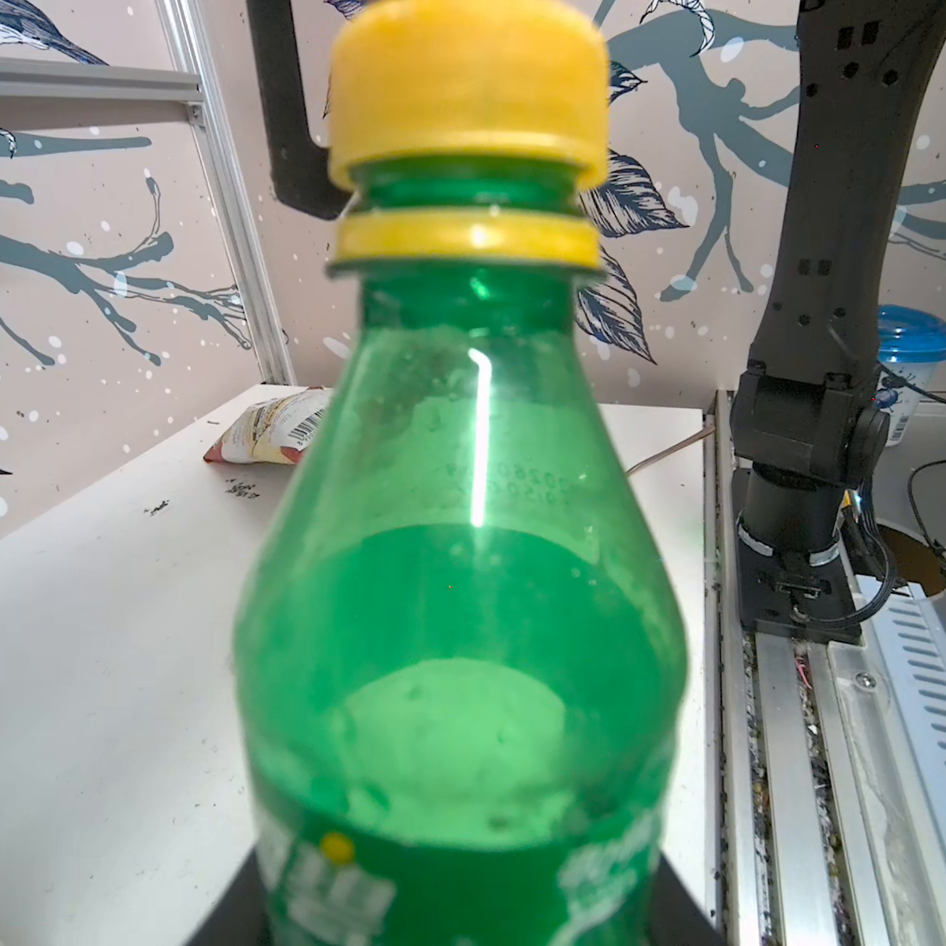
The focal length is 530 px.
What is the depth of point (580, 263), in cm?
7.0
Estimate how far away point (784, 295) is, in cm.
32.4
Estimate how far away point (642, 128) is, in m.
0.586
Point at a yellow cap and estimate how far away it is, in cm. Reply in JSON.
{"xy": [456, 76], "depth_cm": 5.7}
